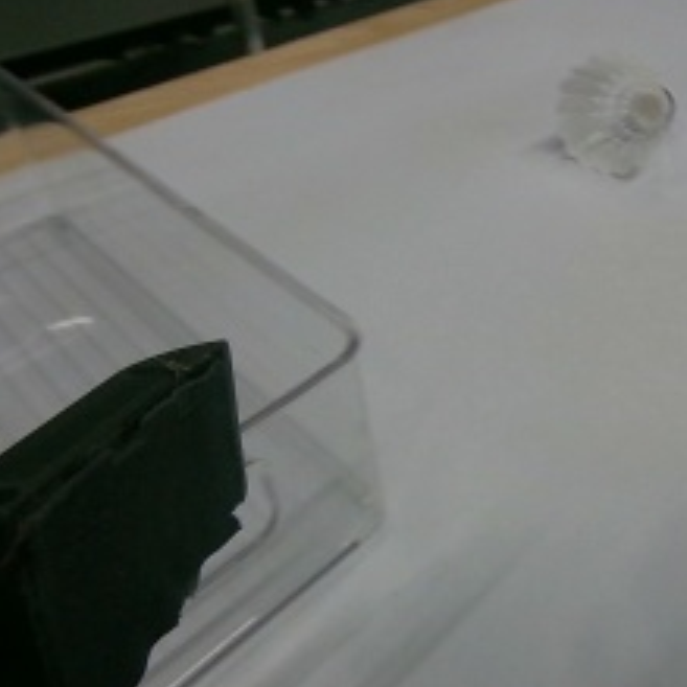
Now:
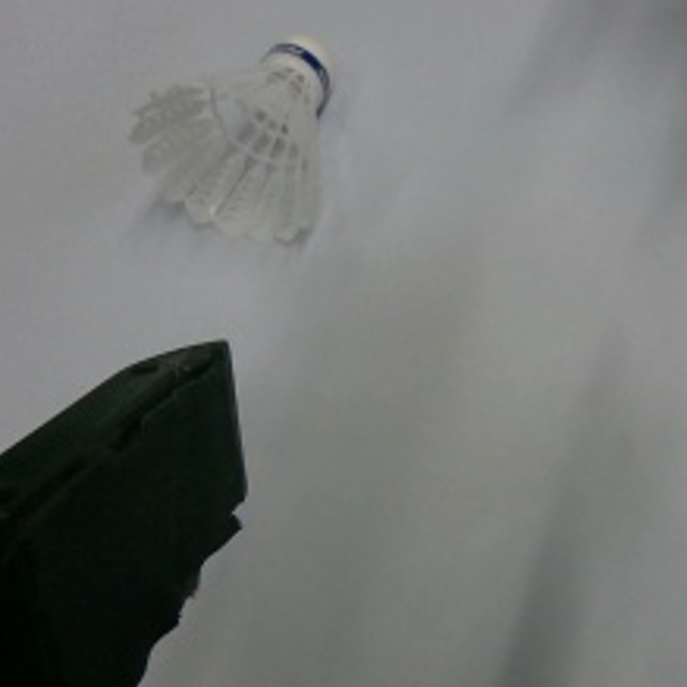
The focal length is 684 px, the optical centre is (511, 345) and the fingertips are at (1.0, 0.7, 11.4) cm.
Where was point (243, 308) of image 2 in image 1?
[567, 211]
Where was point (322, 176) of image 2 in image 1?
[652, 157]
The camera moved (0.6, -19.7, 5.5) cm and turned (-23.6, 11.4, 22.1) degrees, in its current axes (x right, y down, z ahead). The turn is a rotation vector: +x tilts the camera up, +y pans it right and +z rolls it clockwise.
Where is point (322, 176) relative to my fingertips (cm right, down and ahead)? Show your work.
In image 1: (652, 157)
Lens distortion: small
Corrected for the turn = (652, 157) rotated by (23.6, -11.4, -22.1) degrees = (370, -221)
Disparity in y = -221 - 176 = -397 px
Pixels from centre = -221 - 345 = -566 px
Depth = (focal length * move down - pixels from centre * move ahead) / disparity = (684 * (-19.7) - (-566) * 5.5) / (-397) = (-13474.8 - (-3113)) / (-397) = -10361.8 / (-397) = 26.1 cm
Right of the camera = (x - centre x) * depth / focal length = (322 - 511) * 26.1 / 684 = -7.2 cm
Down from the camera = (y - centre y) * depth / focal length = (176 - 345) * 26.1 / 684 = -6.4 cm
Offset = (right, down, depth) - fingertips = (-7.2, -6.4, 26.1) - (1.0, 0.7, 11.4) = (-8.2, -7.1, 14.7) cm
Would the fingertips close on that exact spot? no
